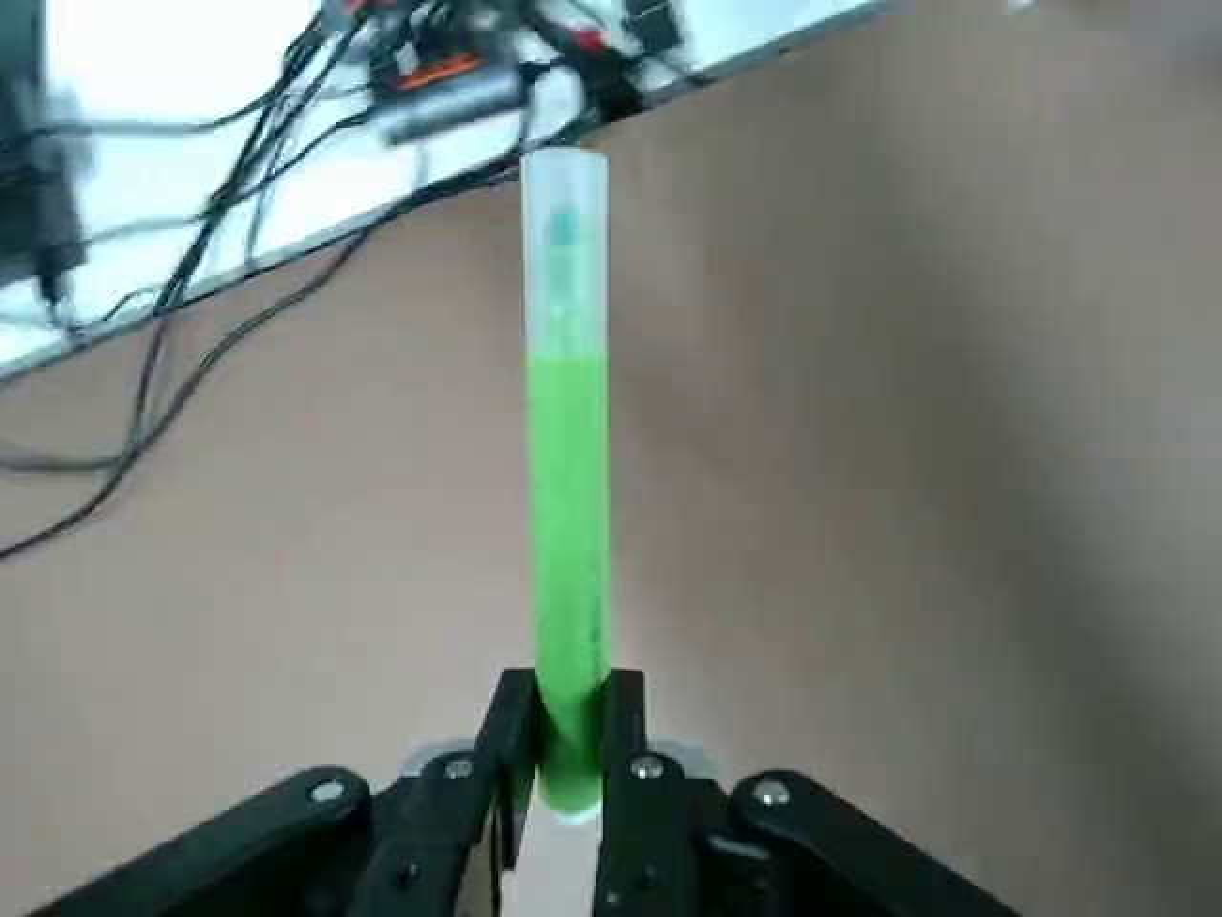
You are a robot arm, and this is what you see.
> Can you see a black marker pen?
No
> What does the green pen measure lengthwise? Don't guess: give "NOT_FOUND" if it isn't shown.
Approx. 4.9 inches
